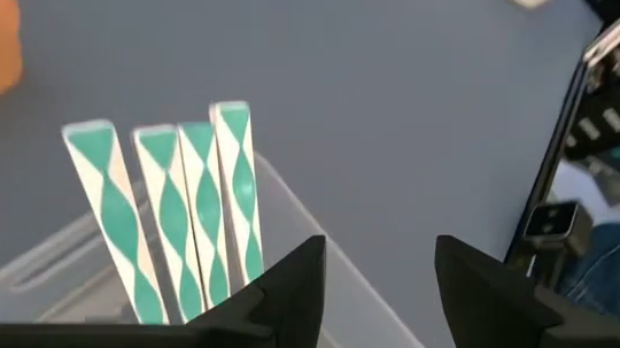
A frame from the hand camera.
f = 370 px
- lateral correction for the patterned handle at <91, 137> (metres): 0.092 left
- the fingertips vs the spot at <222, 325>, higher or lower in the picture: higher
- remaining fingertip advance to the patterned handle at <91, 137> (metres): 0.020
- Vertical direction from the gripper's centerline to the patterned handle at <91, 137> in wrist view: up
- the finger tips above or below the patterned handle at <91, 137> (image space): below
